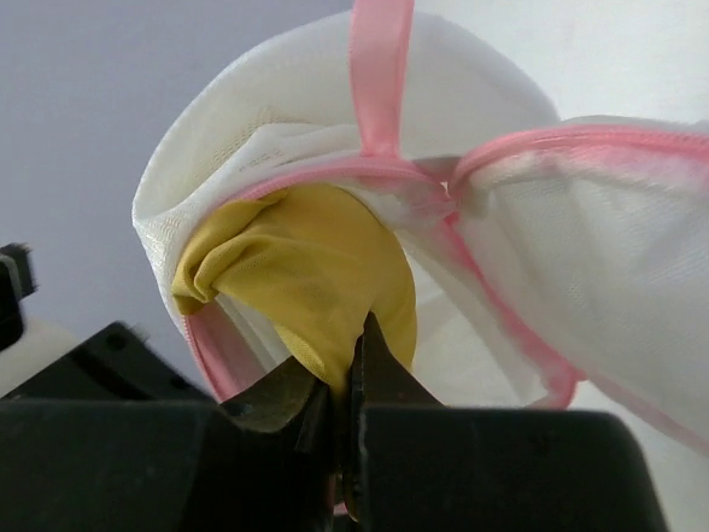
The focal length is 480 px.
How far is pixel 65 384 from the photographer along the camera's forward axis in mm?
182

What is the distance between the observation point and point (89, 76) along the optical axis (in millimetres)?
590

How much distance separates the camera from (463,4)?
0.450m

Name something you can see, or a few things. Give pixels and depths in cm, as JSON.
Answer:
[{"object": "mustard-yellow bra", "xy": [304, 279], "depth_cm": 11.3}]

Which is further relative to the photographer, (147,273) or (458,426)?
(147,273)

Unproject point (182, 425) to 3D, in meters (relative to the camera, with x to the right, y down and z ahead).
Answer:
(-0.012, 0.011, 0.034)

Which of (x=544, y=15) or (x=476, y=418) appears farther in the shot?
(x=544, y=15)

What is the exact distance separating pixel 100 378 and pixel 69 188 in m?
0.516

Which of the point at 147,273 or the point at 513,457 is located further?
the point at 147,273

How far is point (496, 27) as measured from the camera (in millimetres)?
393

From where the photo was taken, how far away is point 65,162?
1.978ft

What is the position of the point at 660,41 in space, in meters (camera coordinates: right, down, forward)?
(0.157, -0.115, 0.236)

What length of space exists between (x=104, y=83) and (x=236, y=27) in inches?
7.18

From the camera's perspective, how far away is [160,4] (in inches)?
23.34

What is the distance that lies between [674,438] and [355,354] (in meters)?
0.210

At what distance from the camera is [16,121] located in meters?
0.579

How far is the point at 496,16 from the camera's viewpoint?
1.293ft

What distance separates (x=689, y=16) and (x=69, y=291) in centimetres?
70.1
